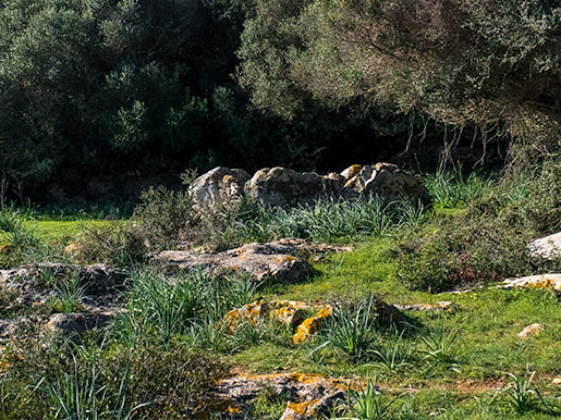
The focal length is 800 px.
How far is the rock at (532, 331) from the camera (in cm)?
776.6
